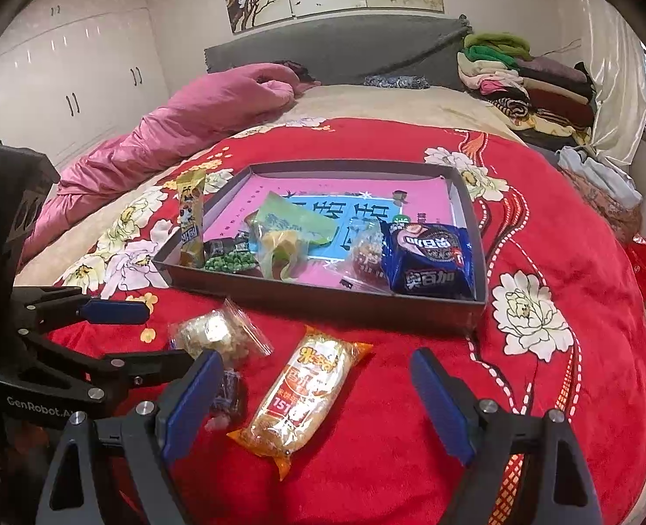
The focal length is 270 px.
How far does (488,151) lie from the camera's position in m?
0.431

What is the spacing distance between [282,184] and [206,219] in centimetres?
12.2

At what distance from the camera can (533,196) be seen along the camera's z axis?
278 mm

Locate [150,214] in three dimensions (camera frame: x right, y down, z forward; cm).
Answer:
(-27.9, -8.3, 36.6)

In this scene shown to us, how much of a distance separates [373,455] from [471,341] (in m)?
0.108

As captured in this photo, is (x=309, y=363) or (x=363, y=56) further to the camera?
(x=363, y=56)

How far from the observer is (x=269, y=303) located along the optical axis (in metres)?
0.211

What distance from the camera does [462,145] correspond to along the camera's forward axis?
457mm

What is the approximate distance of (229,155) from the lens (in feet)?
1.723

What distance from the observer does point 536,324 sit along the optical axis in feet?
0.552

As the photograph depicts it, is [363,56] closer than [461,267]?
No

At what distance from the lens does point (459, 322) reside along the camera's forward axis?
0.549 feet

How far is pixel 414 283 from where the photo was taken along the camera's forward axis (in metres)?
0.167

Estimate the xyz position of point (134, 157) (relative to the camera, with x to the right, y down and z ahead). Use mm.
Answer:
(-534, -311, 583)

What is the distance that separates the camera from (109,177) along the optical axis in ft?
1.862

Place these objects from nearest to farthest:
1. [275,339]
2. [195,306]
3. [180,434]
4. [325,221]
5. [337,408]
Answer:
[180,434] → [337,408] → [275,339] → [195,306] → [325,221]

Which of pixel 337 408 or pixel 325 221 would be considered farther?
pixel 325 221

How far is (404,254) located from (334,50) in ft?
6.938

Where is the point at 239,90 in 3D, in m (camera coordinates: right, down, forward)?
(-0.267, -0.565, 0.709)

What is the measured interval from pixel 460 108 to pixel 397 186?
801 millimetres

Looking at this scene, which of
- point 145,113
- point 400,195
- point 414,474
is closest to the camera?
point 414,474

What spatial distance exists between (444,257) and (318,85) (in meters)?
2.061

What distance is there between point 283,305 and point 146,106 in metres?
2.945
